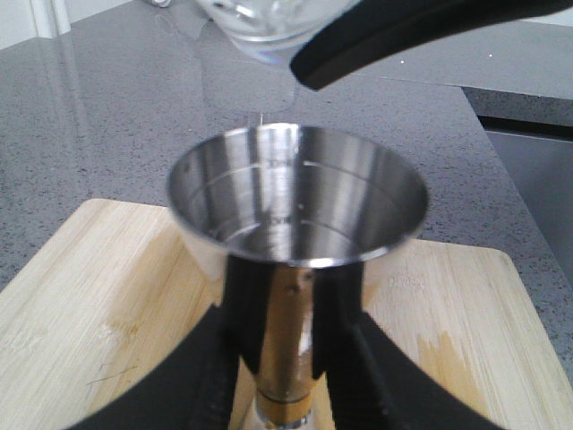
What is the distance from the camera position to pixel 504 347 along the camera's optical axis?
22.2 cm

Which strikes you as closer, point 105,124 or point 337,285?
point 337,285

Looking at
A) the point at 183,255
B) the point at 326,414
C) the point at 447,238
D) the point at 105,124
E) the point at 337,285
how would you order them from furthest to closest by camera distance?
the point at 105,124 > the point at 447,238 > the point at 183,255 > the point at 326,414 > the point at 337,285

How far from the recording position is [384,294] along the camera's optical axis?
24.5 centimetres

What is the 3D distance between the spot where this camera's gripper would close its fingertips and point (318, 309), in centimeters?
4.5

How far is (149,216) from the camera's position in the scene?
28.6 centimetres

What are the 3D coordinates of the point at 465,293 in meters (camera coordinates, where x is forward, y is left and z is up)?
(0.252, -0.101, -0.055)

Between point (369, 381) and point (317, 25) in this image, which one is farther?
point (317, 25)

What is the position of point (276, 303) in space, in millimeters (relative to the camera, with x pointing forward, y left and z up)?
(72, 2, -17)

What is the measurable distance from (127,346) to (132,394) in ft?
0.48

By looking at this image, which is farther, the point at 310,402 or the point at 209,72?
the point at 209,72

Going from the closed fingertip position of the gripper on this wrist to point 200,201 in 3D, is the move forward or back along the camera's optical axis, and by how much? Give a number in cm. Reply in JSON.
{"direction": "back", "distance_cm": 2.3}

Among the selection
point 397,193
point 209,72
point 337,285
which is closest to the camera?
point 337,285

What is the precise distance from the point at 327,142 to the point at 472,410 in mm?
59

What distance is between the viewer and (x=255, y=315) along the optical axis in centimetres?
7.7

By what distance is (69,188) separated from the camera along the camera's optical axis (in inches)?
13.28

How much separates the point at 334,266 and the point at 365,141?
0.133 feet

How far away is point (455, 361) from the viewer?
0.21 m

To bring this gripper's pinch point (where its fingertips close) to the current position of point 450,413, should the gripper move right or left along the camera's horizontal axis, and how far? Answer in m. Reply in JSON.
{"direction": "right", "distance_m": 0.024}

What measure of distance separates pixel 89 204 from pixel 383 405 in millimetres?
267

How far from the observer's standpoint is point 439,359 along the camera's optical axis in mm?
211

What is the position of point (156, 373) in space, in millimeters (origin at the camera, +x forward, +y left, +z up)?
(75, 22, -30)

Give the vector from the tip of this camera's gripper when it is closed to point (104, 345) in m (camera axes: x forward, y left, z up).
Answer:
(0.085, 0.082, -0.034)

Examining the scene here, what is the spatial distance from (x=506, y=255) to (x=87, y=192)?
29.8 cm

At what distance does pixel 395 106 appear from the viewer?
554 millimetres

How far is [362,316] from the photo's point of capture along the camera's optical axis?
3.88 inches

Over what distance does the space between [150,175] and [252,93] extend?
225mm
